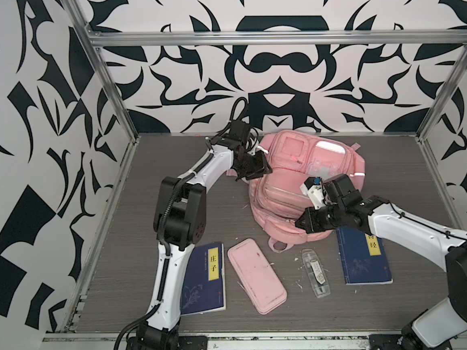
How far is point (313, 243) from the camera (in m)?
0.93
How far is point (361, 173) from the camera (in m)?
1.08
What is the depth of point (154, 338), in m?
0.65
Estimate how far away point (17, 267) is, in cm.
70.3
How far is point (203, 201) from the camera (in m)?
0.63
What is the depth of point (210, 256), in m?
0.89
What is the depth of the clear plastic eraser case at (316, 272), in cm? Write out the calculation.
Opposite edges: (308, 248), (324, 296)
Actual span ≈ 13.8 cm
Span in the image = √((324 - 308)² + (296 - 248)²) = 51 px
Focal length ≈ 310 px
Distance from the camera = focal length × actual span / span in the image = 310 × 13.8 / 51 = 83.9 cm
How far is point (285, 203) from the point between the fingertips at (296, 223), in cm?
10.1
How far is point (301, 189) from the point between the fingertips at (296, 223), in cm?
10.7
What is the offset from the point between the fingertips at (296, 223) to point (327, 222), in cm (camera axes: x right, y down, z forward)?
6.5, -2.5, -11.0
